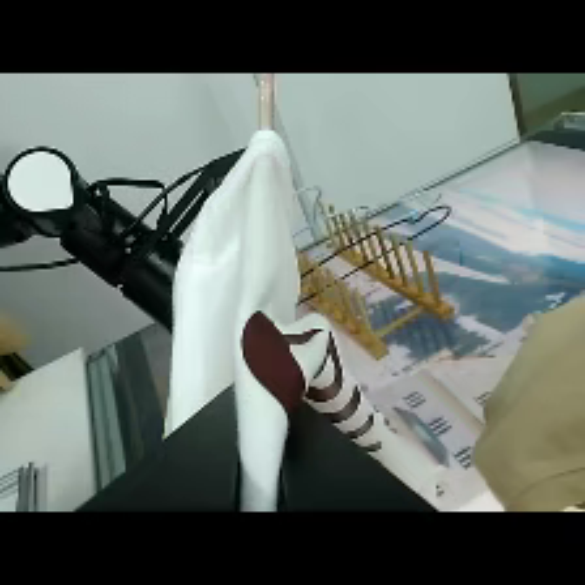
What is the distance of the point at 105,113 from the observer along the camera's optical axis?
1.016 m

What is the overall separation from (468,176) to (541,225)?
327 millimetres

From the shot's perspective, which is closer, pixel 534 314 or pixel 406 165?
pixel 534 314

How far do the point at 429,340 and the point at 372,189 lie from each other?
0.519 meters

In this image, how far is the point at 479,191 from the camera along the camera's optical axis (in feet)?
3.853

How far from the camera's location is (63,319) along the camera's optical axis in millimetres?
1179

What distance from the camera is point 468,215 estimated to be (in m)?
1.103

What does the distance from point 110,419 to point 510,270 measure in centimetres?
65.6

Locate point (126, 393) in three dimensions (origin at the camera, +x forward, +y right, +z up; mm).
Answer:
(1009, -215, -115)

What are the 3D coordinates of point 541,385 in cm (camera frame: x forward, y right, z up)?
(56.7, 27.2, -5.7)

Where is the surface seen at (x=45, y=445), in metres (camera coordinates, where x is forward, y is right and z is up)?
(0.951, -0.331, -0.191)

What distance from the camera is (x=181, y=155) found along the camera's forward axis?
1075 mm

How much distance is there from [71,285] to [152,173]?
0.268m

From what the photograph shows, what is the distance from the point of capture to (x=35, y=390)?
3.744ft

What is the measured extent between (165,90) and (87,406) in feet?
1.816

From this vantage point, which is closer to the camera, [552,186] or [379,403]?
[379,403]

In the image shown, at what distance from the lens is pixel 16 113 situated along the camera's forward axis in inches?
38.93

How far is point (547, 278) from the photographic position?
83.8cm

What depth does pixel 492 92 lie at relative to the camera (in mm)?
1210

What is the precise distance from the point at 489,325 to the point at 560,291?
10.6 cm

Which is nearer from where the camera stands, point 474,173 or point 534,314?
point 534,314
